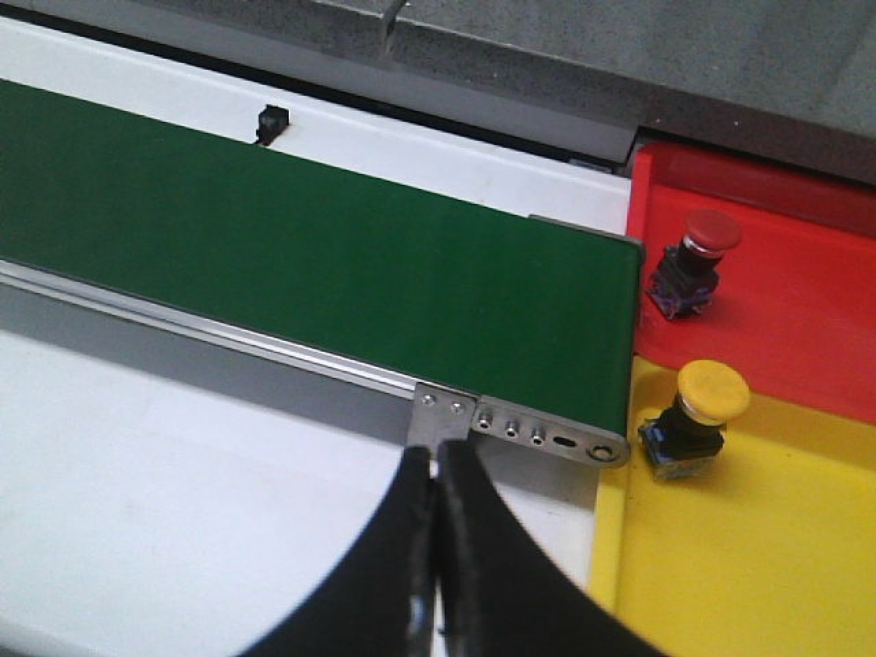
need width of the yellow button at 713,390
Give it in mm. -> 36
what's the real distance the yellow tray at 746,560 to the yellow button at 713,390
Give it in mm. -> 101
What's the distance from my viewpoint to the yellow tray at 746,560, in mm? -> 373
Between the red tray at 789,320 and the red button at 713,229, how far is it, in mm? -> 116
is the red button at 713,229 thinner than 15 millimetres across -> no
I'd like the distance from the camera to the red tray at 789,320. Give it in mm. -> 499
